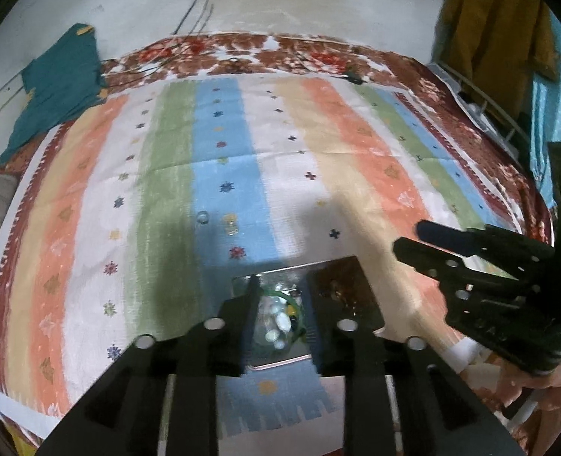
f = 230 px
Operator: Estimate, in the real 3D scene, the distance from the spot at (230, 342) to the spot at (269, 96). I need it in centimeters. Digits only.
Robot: 60.1
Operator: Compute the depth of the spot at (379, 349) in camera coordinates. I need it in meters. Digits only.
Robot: 0.062
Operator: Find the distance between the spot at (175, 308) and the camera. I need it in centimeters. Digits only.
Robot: 24.3
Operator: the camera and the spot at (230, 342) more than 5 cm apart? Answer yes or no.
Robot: yes
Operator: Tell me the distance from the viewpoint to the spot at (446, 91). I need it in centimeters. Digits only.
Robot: 77.8
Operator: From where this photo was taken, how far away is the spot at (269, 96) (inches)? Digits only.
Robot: 21.0
